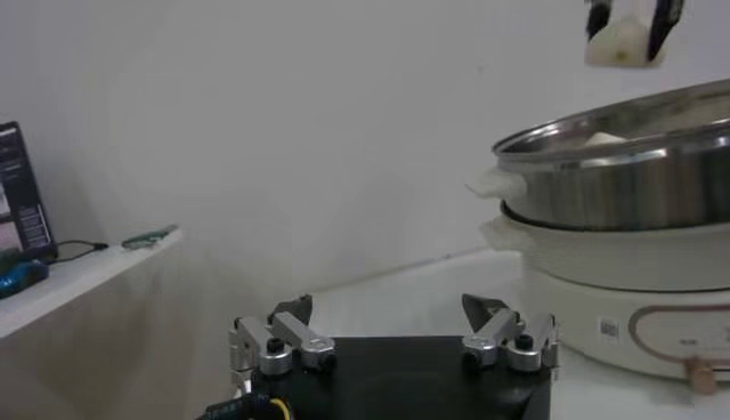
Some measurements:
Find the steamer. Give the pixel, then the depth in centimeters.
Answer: (639, 172), 28.0 cm
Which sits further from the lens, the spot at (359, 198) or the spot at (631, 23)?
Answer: the spot at (359, 198)
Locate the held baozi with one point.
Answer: (622, 43)
